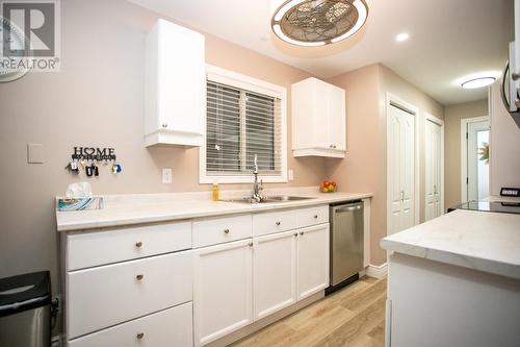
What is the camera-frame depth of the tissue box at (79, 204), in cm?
149.5
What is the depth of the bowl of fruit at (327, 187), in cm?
322.9
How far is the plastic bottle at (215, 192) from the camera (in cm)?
224.8
